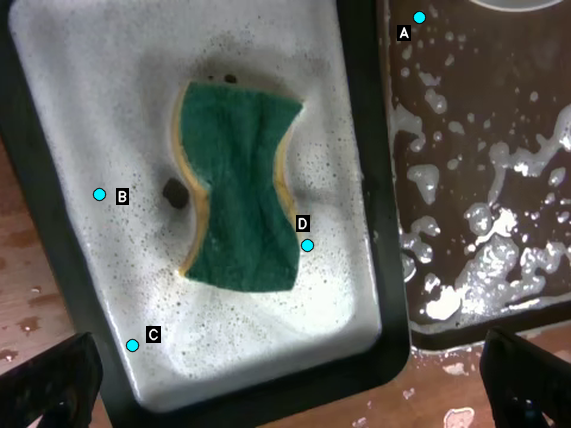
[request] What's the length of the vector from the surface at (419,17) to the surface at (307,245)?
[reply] 6.5 inches
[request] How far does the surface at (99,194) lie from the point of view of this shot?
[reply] 9.0 inches
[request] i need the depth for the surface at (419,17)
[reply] 9.6 inches
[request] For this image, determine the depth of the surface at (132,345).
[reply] 9.9 inches
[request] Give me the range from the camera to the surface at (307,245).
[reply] 10.3 inches
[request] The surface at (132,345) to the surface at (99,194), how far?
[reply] 3.9 inches
